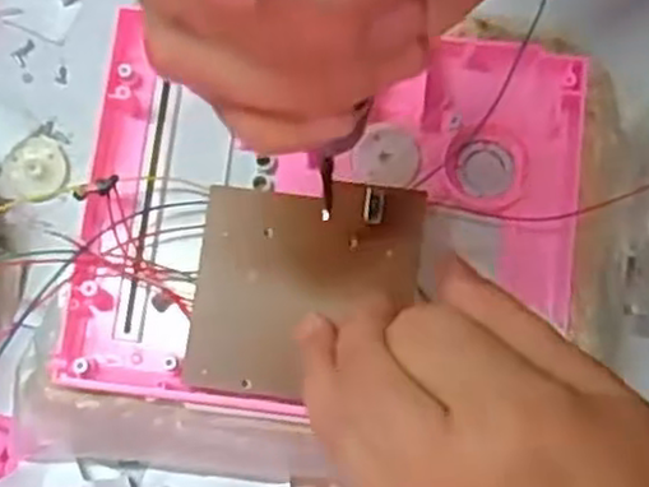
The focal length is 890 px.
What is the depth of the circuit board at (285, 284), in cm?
29.4
